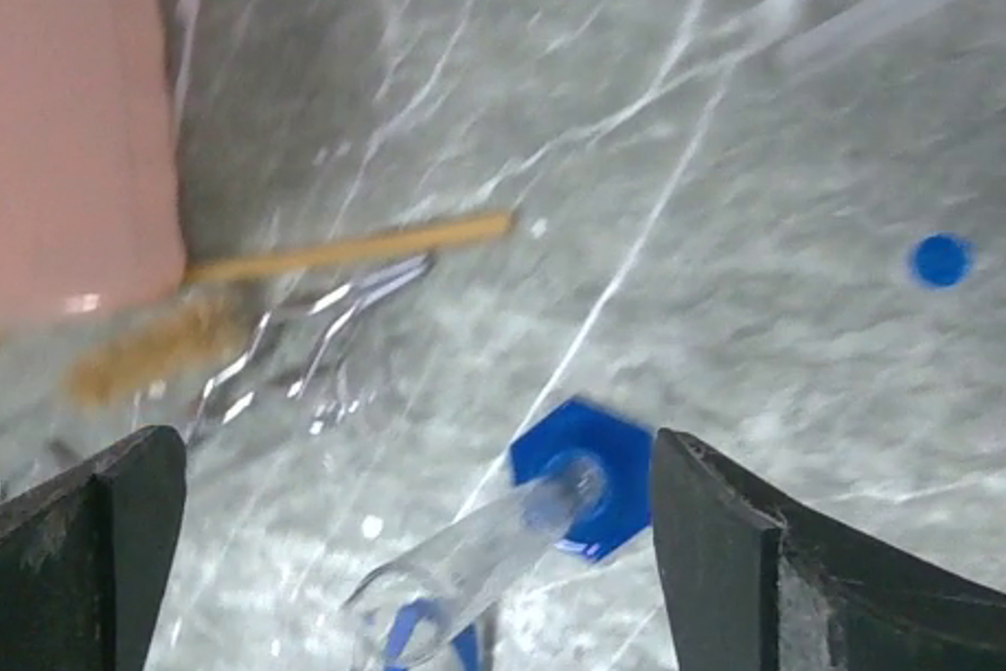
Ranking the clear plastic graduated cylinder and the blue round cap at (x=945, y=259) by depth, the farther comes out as the clear plastic graduated cylinder.
